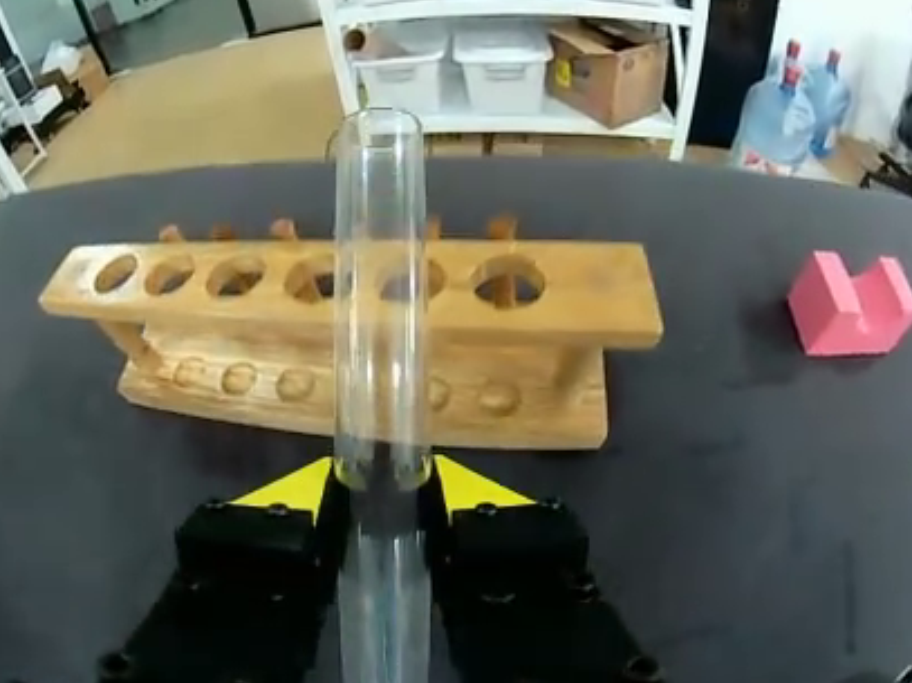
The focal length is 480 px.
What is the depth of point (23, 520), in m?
0.180
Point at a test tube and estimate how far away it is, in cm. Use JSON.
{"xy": [379, 267], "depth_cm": 10.3}
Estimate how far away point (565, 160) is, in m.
0.309
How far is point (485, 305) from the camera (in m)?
0.133
